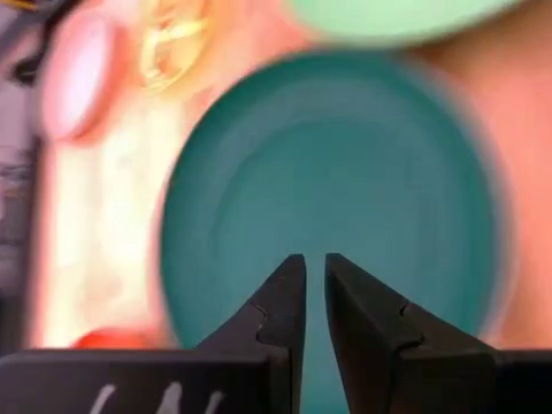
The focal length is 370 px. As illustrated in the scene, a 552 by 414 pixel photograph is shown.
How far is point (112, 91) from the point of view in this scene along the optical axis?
487 mm

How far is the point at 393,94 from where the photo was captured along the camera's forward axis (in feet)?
0.784

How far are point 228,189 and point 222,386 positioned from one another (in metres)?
0.276

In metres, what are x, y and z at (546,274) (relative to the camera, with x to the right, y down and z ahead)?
(0.140, 0.035, 0.190)

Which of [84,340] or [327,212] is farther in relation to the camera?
[84,340]

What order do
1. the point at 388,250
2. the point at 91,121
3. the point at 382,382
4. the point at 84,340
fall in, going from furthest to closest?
the point at 91,121, the point at 84,340, the point at 388,250, the point at 382,382

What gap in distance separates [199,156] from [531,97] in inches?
9.33

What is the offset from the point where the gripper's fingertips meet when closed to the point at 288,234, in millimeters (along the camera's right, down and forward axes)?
(-2, 0, 165)

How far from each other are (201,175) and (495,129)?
0.709ft

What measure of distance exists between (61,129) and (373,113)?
0.491 metres

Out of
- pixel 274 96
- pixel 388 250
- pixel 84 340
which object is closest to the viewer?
pixel 388 250

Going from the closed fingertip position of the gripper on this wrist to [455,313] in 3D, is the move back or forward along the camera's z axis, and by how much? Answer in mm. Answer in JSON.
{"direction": "forward", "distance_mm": 87}

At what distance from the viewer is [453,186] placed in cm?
21.1

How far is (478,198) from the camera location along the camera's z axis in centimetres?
20.1

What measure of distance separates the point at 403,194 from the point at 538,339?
0.338ft

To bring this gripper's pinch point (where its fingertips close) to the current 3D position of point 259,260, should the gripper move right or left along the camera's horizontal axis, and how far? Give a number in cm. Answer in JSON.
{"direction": "left", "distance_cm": 2.3}

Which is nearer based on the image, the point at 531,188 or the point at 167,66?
the point at 531,188

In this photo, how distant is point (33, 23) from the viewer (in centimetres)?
63.1

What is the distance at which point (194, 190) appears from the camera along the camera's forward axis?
316mm

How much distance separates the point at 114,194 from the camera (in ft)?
1.427

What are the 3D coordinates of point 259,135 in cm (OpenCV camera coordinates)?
(-1.3, -5.8, 30.1)

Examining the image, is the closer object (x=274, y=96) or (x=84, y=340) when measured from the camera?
(x=274, y=96)

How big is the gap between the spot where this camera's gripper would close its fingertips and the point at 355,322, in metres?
0.034

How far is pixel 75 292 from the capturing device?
445mm

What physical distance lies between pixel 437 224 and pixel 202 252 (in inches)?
7.10

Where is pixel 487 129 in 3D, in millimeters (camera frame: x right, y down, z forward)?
(125, -46, 219)

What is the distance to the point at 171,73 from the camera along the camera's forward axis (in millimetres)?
415
